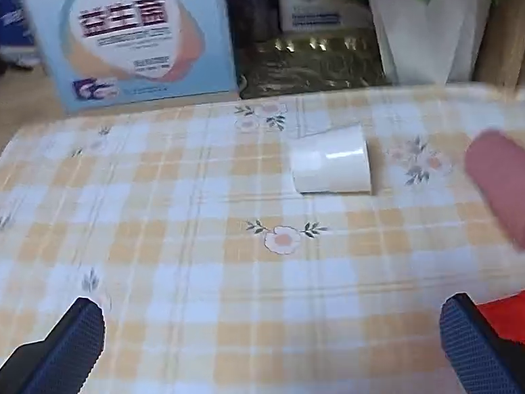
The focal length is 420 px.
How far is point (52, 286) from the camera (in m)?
0.33
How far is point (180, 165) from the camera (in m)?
0.43
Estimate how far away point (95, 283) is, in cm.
32.8
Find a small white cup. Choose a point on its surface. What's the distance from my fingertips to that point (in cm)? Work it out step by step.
Where the fingertips would meet: pixel (268, 287), depth ≈ 13.1 cm
Small white cup: pixel (330, 161), depth ≈ 35.0 cm
Forward = object depth − fingertip depth = 35.0 − 13.1 = 21.9 cm
Right of the fingertips ≈ 5.2 cm
Down from the fingertips ≈ -5.0 cm
Distance = √(forward² + right² + down²) = √(21.9² + 5.2² + (-5.0)²) = 23.1 cm
